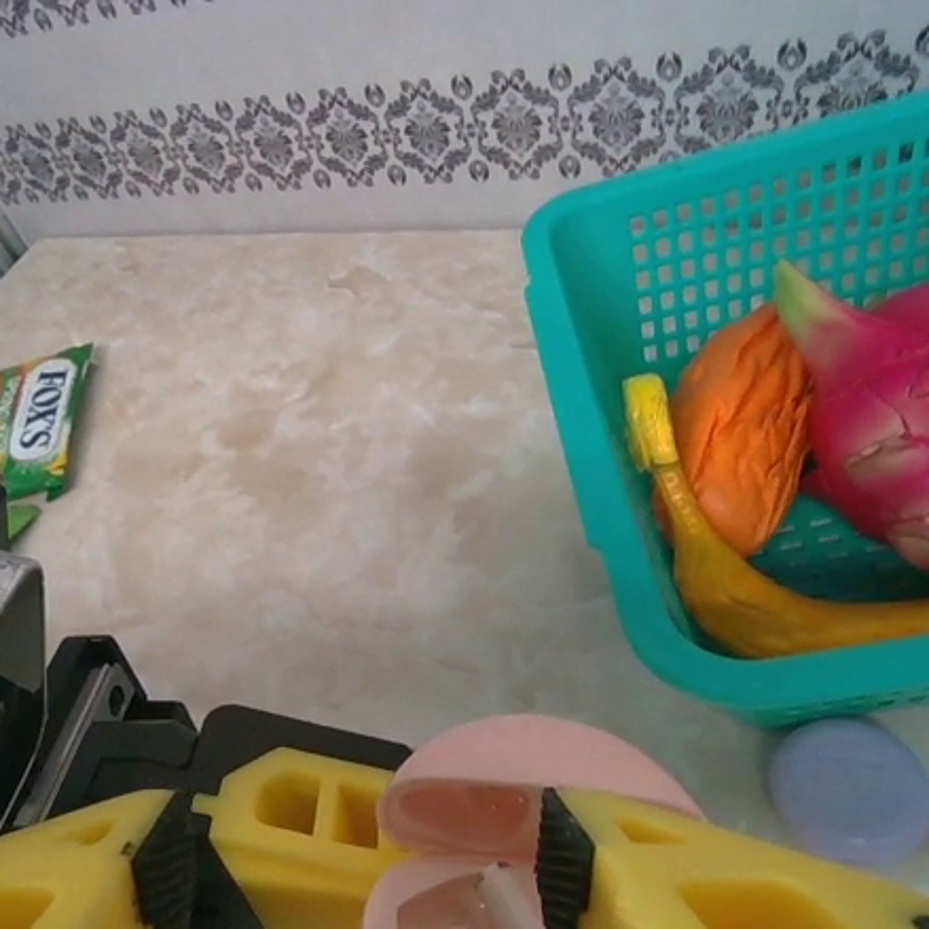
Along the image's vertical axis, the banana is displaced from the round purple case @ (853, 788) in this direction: up.
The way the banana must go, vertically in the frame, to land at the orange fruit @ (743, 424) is up.
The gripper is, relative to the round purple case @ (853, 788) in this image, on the left.
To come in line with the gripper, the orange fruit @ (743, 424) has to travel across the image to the left.
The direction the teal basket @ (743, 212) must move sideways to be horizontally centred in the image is left.
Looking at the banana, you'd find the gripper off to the left in this shot.
